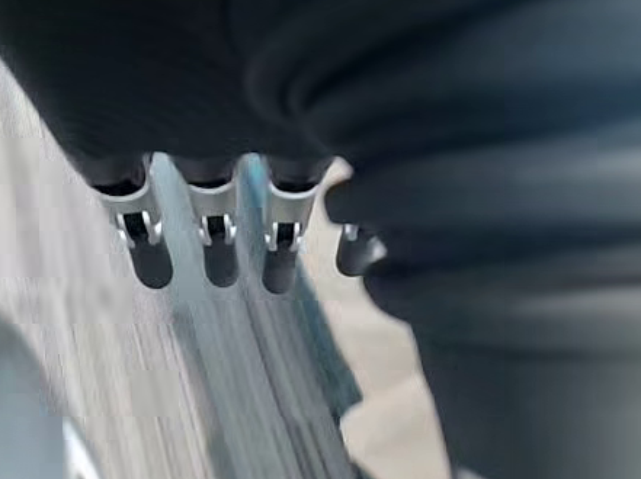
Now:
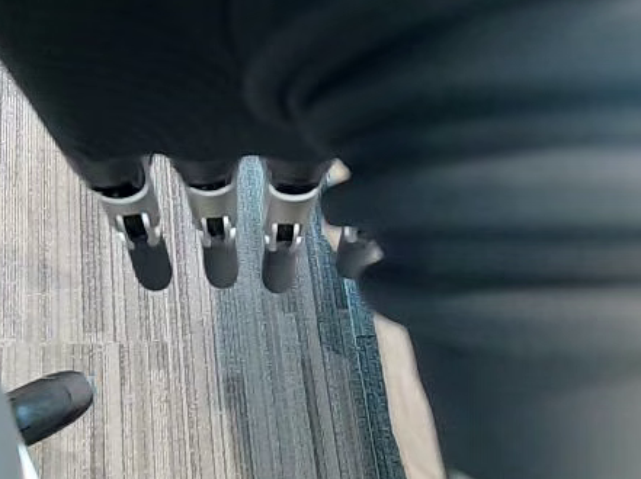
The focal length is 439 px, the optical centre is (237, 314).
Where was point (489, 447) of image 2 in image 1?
on the gripper
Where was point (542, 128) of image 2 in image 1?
on the gripper
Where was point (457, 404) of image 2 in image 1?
on the gripper
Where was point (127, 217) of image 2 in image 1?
on the gripper
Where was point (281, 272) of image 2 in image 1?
on the gripper
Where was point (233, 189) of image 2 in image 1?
on the gripper
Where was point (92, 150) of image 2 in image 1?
on the gripper
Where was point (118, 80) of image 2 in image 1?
on the gripper
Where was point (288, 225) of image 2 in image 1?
on the gripper
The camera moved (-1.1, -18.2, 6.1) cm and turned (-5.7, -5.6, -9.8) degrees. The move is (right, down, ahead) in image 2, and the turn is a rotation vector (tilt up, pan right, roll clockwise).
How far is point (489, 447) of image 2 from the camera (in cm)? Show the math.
In image 1: it moves with the camera, so can't triangulate
Estimated depth ≈ 6.5 cm
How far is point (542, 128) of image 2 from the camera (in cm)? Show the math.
In image 1: it moves with the camera, so can't triangulate
Estimated depth ≈ 4.9 cm
